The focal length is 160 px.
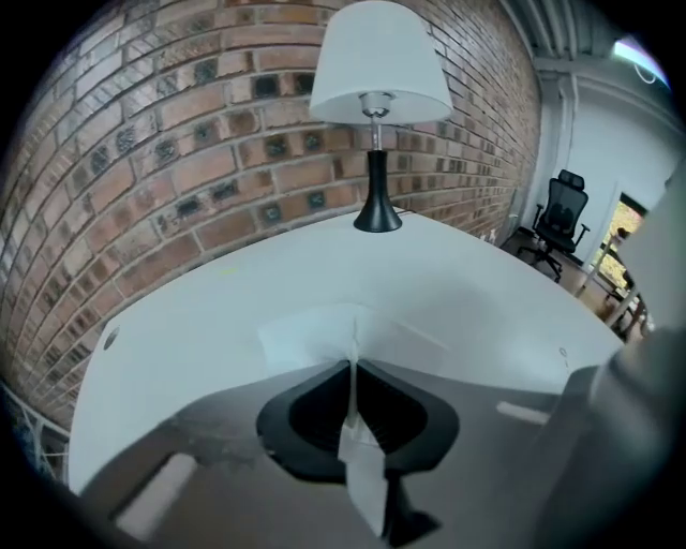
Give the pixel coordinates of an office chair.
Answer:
(563,210)

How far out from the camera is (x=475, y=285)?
0.162m

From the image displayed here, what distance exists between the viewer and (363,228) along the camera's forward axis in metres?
0.291

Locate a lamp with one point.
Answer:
(377, 76)

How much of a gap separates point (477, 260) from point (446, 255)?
4.9 cm

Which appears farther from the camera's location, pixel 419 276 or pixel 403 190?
pixel 403 190

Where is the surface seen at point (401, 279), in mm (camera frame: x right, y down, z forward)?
(62, -1, 182)

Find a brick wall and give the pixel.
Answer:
(161, 128)

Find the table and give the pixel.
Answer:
(193, 323)

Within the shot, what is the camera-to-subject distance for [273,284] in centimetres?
19.6

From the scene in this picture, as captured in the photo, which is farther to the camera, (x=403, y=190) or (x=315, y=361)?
(x=403, y=190)

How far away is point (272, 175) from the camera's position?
25.8 centimetres

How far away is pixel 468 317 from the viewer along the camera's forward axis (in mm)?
132

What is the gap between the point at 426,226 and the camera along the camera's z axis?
0.957 ft

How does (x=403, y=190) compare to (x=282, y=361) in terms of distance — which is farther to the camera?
(x=403, y=190)

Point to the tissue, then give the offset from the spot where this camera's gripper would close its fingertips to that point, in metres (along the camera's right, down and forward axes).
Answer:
[310,334], offset (-0.041, -0.006, 0.028)

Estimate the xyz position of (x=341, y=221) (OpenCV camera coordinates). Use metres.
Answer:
(-0.014, -0.127, 0.339)

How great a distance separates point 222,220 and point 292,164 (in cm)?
17.0

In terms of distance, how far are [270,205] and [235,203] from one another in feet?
0.222

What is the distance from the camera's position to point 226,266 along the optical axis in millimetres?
247

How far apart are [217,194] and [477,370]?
1.382 feet

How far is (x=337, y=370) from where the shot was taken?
0.311 feet
